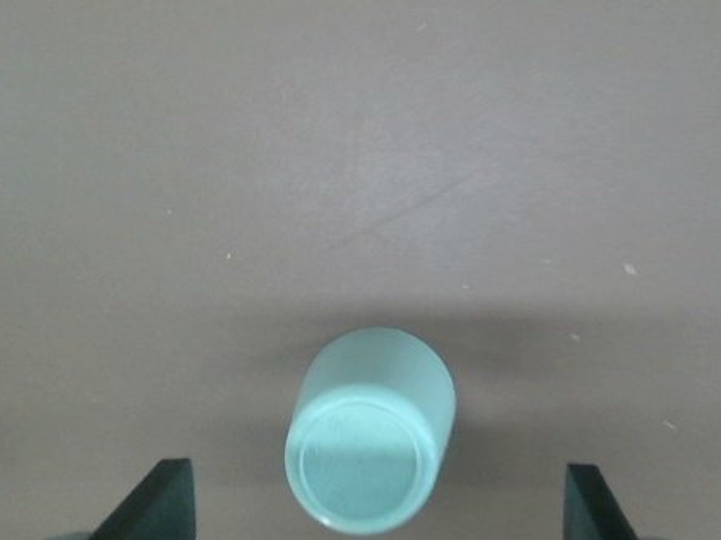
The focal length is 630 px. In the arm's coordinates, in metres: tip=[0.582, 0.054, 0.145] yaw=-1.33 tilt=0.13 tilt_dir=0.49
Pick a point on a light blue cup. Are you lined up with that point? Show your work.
Light blue cup: at (375, 413)
Going straight down, the gripper lands at: (401, 416)
Error right in the picture ~ -0.010 m
Error up in the picture ~ 0.001 m
Picture right, in the arm's axes = (cos(yaw), sin(yaw)) = (cos(-1.33), sin(-1.33)) = (0.238, -0.971)
Picture up, in the arm's axes = (-sin(yaw), cos(yaw)) = (0.971, 0.238)
Move = error right * picture right + error up * picture up = -0.010 * (0.238, -0.971) + 0.001 * (0.971, 0.238) = (-0.001, 0.010) m
Target = tip + move = (0.582, 0.054) + (-0.001, 0.010) = (0.581, 0.064) m
Distance to move = sqrt((-0.001)**2 + 0.010**2) = 0.010 m
Lined up (within 0.02 m)? 0.010 < 0.02, so yes
